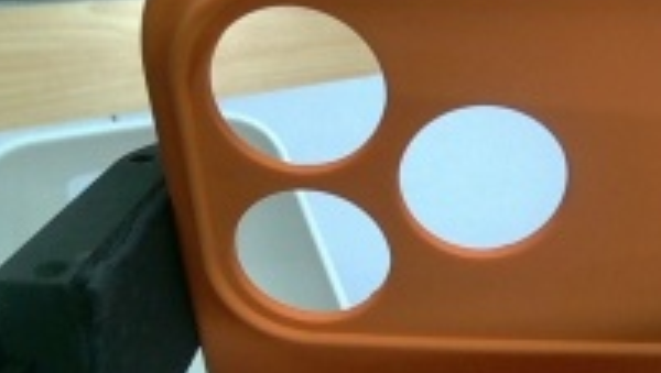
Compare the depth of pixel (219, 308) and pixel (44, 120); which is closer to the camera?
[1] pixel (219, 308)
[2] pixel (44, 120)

1

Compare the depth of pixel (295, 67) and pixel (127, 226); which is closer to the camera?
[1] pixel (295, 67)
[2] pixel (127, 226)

2

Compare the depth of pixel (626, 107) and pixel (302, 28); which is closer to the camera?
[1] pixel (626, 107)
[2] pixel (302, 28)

1

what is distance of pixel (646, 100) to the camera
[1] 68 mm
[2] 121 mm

1

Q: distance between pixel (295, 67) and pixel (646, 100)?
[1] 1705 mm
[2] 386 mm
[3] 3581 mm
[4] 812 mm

2

